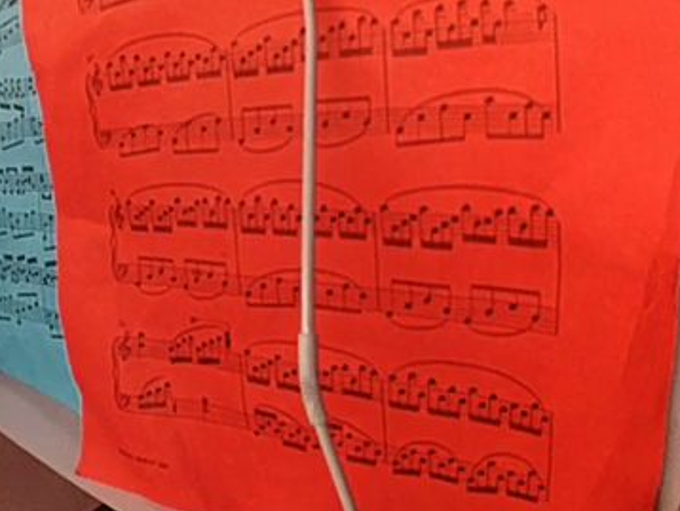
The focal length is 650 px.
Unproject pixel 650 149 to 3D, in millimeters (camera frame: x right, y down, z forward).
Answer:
(63, -22, 120)

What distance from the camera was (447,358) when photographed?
159 mm

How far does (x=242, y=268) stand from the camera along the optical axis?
0.616ft

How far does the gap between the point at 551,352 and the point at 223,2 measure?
0.420 feet

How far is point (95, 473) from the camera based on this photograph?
23.1 centimetres

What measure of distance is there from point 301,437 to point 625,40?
142mm

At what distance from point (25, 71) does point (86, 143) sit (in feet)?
0.210

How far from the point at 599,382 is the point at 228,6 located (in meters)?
0.138

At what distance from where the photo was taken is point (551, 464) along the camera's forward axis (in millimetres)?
147

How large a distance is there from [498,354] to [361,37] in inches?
3.30

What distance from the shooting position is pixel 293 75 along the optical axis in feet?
0.540

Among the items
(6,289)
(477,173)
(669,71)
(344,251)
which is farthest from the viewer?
(6,289)

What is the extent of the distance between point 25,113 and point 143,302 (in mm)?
102

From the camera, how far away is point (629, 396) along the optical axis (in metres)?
0.133

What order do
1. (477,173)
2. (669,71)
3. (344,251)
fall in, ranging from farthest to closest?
(344,251), (477,173), (669,71)

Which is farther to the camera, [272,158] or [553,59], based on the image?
[272,158]

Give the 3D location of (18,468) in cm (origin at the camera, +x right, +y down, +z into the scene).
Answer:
(-47.5, 31.1, 83.3)

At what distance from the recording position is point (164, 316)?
0.210m

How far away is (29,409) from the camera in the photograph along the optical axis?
0.894 feet

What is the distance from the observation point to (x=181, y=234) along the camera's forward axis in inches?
7.82

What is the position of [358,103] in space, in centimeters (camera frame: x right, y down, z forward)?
(0.4, -3.7, 15.6)

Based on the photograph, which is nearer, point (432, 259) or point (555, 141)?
point (555, 141)
